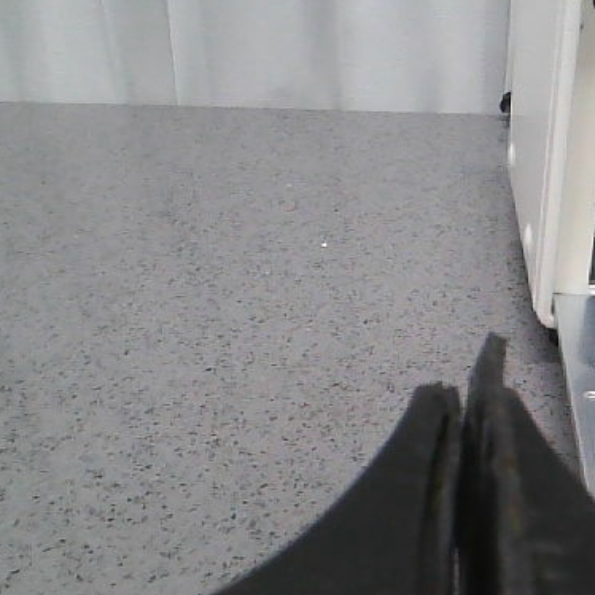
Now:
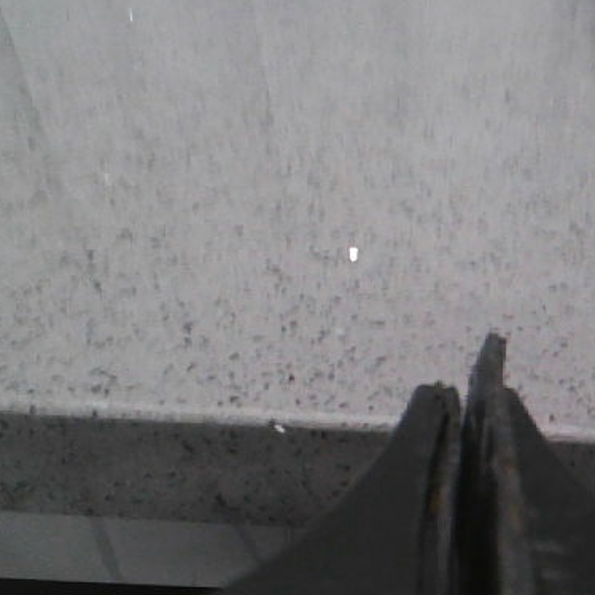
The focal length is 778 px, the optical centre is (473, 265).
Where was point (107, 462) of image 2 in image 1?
out of view
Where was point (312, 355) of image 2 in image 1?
out of view
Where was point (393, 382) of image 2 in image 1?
out of view
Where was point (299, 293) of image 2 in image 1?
out of view
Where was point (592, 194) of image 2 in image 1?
hidden
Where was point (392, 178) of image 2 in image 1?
hidden
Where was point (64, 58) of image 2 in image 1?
[24, 365]
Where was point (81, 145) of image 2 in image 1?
[46, 495]
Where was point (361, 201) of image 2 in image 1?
hidden
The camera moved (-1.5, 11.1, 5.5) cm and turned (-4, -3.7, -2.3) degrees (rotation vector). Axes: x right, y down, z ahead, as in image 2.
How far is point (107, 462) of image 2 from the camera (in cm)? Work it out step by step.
Match in image 1: out of view, so can't triangulate
Depth by eye ≈ 18.8 cm
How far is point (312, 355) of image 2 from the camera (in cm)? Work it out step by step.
Match in image 1: out of view, so can't triangulate
Depth by eye ≈ 20.0 cm
